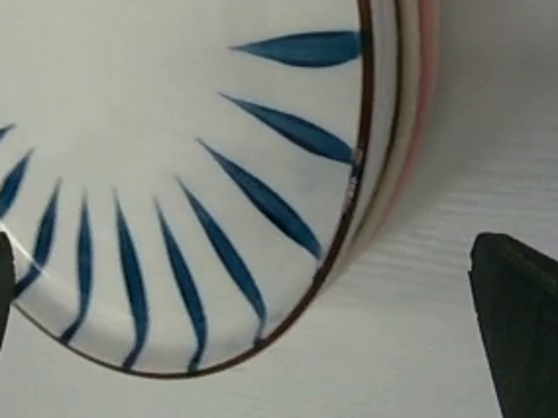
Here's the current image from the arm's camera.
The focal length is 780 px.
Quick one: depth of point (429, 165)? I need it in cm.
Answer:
approx. 24 cm
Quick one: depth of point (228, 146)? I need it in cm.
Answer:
approx. 19 cm
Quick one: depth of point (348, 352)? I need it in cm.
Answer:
approx. 28 cm
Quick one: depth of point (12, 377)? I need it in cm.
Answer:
approx. 41 cm
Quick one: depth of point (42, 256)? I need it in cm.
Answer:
approx. 26 cm
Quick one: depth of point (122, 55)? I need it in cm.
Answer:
approx. 20 cm
